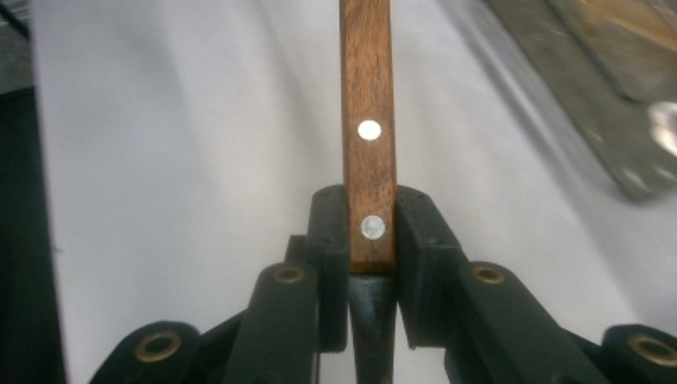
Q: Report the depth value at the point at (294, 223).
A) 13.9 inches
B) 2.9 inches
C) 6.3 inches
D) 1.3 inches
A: C
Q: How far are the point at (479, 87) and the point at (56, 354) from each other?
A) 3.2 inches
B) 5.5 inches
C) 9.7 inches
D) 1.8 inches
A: C
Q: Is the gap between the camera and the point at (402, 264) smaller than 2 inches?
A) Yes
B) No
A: B
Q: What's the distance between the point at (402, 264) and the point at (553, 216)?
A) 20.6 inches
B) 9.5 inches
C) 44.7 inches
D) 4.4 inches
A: D
